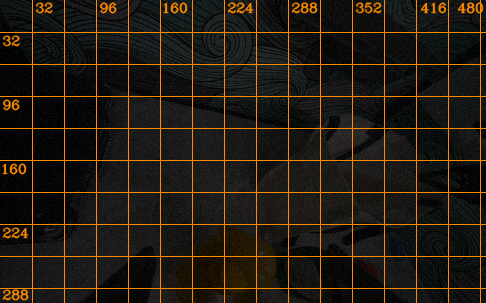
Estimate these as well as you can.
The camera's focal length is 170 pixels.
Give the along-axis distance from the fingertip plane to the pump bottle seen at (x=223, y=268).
3.1 cm
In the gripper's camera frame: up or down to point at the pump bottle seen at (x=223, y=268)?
Down
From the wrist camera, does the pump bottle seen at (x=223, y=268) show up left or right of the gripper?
Left
